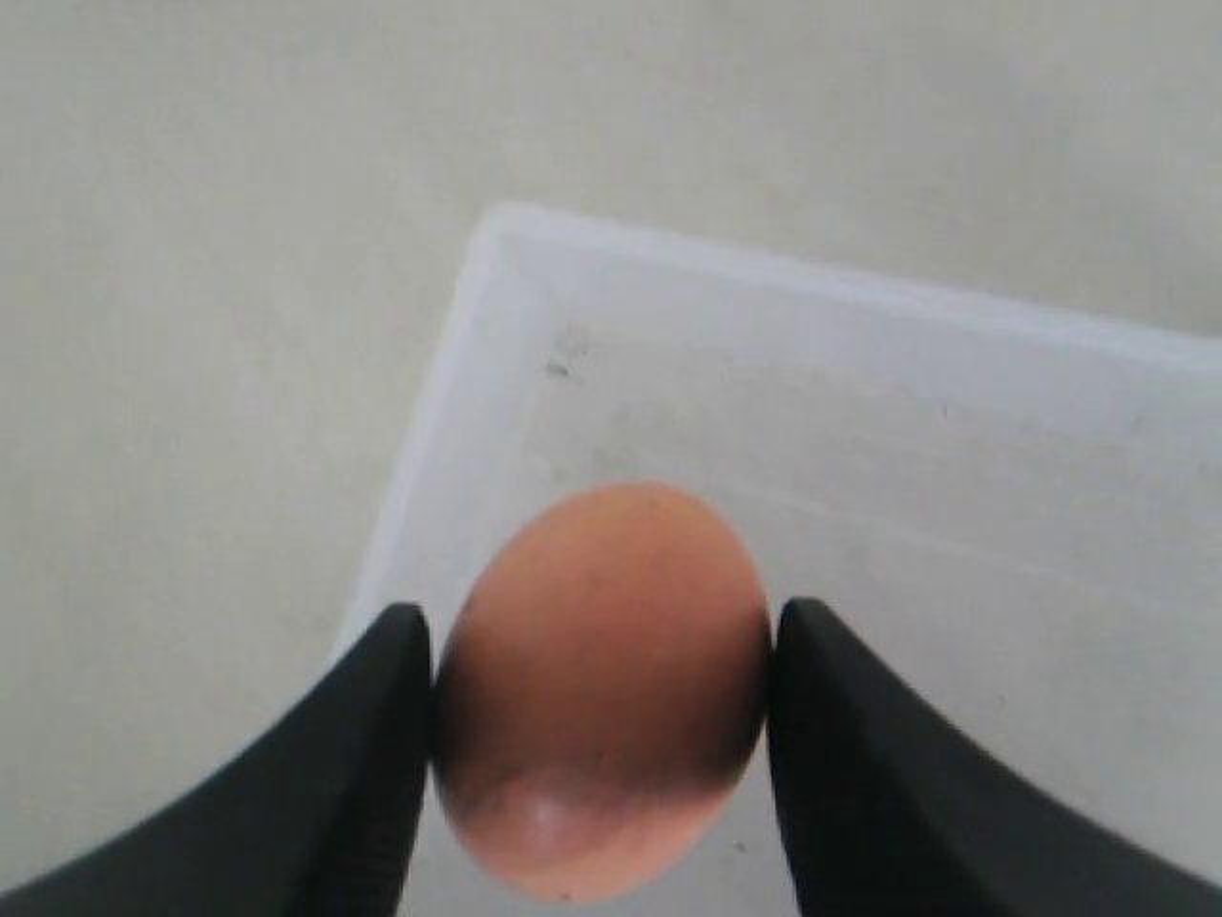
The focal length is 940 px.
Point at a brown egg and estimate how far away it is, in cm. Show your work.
Position in the image: (604, 677)
Edge pixels: (458, 619), (745, 763)
Size in pixels = √((745 − 458)² + (763 − 619)²) = 321 px
Physical size ≈ 3.8 cm
Depth = focal length × physical size ÷ size in pixels = 940 × 3.8 ÷ 321 = 11.1 cm
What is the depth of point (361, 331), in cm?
32.6
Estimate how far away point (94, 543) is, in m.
0.324
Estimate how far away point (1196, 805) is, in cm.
23.7
